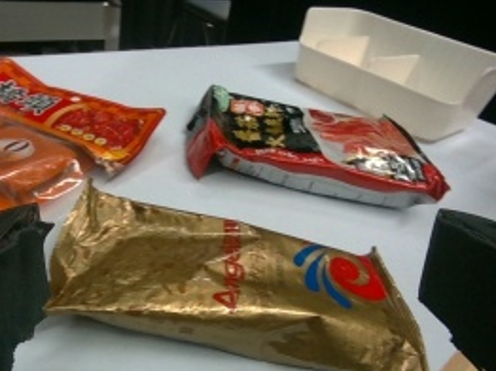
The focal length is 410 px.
After mirroring the image left-to-right, which would appear higher, the small red packet at x=69, y=110 or the gold packet at x=239, y=288? the small red packet
If depth is the z coordinate along the optical axis, pointing away from the lens, is the depth of the small red packet at x=69, y=110 lower than that of the gold packet at x=239, y=288? no
If the gold packet at x=239, y=288 and the small red packet at x=69, y=110 were swept rightward together in the camera's view, which of the gold packet at x=239, y=288 or the small red packet at x=69, y=110 would be at the back, liable to be bumped from behind? the small red packet
If the picture were mirrored top-to-bottom, would the small red packet at x=69, y=110 then sit nearer the top edge than the gold packet at x=239, y=288? no
To widen the gap between the small red packet at x=69, y=110 and the gold packet at x=239, y=288, which way in the picture should the small red packet at x=69, y=110 be slid, left or right? left
To set a cup down as far from the white compartment tray at x=406, y=69 as possible, which side of the image should it go on, left or right? left
